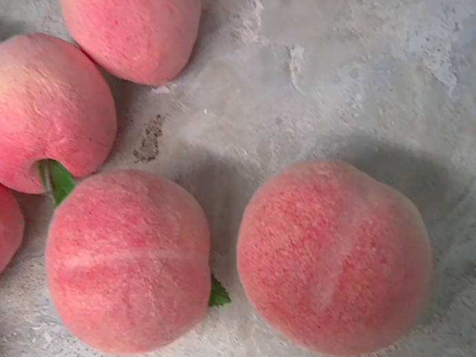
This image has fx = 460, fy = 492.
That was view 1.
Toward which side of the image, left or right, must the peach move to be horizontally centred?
left

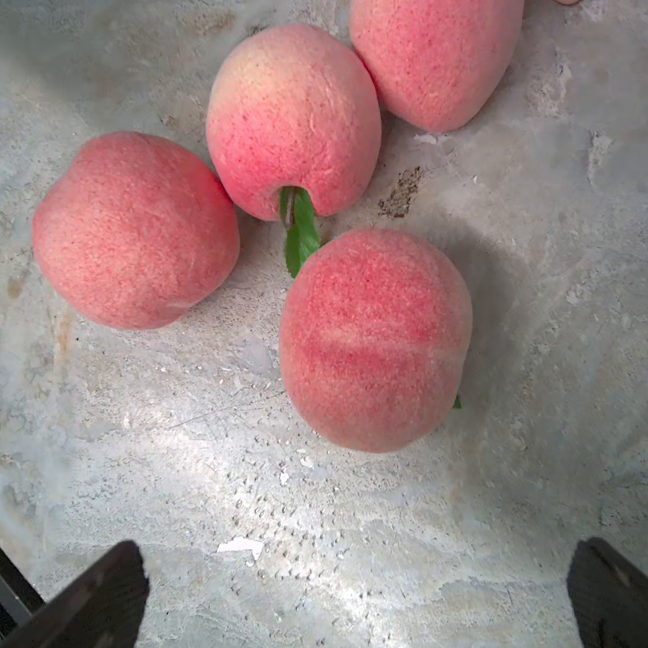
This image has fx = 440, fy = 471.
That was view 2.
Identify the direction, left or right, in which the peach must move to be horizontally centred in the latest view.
right

